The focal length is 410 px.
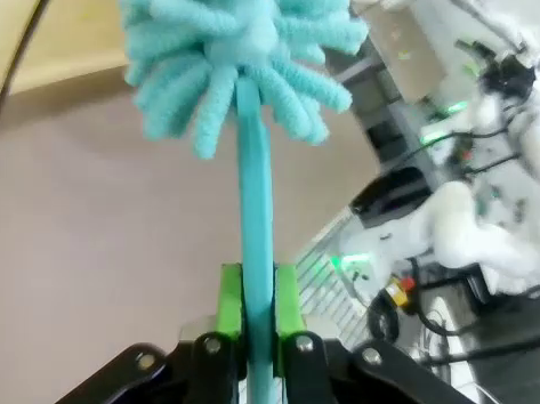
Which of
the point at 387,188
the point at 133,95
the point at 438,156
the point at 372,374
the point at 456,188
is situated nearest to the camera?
the point at 372,374

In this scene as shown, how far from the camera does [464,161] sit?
236.9 centimetres

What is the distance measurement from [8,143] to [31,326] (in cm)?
25.5

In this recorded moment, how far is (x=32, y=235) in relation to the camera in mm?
490

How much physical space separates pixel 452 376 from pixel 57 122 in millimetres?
1360

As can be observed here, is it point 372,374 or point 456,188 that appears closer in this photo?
point 372,374

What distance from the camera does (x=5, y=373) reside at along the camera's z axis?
40.6 cm

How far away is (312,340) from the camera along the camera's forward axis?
10.9 cm

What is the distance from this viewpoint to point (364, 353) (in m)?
0.103

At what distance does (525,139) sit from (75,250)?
34.79 inches

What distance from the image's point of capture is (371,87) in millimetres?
3140

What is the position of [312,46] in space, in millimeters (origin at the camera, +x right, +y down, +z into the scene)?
(14, -51, 128)

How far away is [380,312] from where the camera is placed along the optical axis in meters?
1.232

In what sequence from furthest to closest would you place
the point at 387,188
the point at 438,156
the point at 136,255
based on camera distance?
the point at 387,188, the point at 438,156, the point at 136,255

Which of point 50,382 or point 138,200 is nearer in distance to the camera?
point 50,382

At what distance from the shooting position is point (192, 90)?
0.119 m

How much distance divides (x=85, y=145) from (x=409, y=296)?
1.052 meters

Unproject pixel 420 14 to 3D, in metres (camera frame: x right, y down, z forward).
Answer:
(1.293, -1.573, 3.102)

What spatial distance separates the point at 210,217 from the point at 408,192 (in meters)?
2.135

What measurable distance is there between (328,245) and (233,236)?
19.33 inches

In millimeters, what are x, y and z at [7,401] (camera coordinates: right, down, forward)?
(-319, 250, 395)

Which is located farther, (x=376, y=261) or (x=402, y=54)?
(x=402, y=54)

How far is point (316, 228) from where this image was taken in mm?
931
